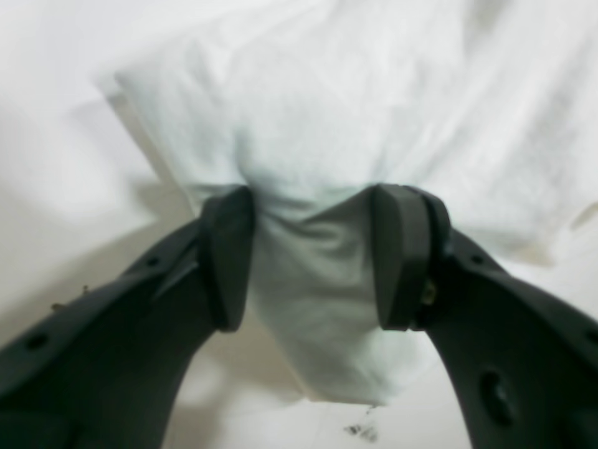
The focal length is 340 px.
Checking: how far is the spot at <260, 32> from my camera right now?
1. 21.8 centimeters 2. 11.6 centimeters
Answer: 2.
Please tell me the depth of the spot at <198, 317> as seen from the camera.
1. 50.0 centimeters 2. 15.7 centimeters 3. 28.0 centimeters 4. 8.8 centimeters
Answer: 4.
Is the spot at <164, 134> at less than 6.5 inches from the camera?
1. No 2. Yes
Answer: 2.
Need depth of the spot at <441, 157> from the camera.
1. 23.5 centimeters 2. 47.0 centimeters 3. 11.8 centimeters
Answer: 3.
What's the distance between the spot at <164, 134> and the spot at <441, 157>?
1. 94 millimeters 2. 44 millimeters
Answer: 1.
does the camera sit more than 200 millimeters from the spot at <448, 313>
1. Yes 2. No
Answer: 2.
